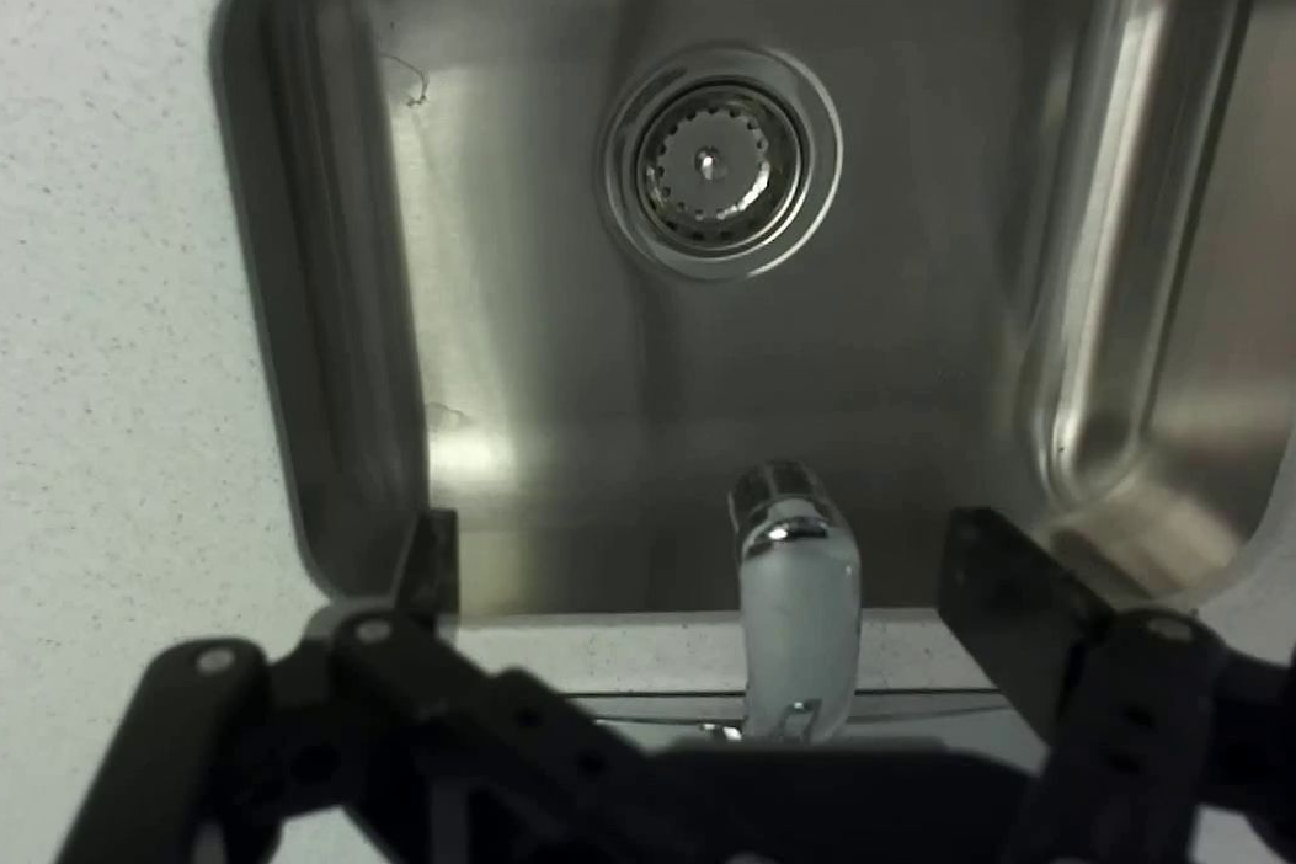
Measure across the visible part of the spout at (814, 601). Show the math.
True size ≈ 2.6 cm
Opposite edges: (738, 603), (860, 600)
Apparent size = sqrt((860 - 738)^2 + (603 - 600)^2) = 122 px
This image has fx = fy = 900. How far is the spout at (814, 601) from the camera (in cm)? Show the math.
Depth = focal length * true size / apparent size = 900 * 2.6 / 122 = 19.2 cm
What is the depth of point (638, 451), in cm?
50.9
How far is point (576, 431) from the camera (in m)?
0.509
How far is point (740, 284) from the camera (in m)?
0.476
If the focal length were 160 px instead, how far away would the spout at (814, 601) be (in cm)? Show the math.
Depth = focal length * true size / apparent size = 160 * 2.6 / 122 = 3.4 cm
